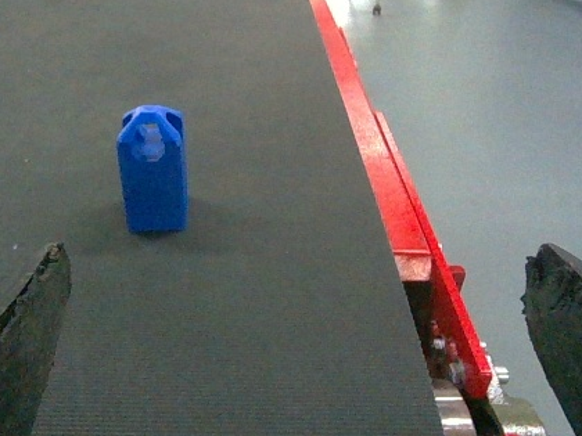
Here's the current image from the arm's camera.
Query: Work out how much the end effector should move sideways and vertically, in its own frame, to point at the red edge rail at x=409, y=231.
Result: right by 0.118 m and down by 0.215 m
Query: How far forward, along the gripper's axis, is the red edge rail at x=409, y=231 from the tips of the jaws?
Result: 0.267 m
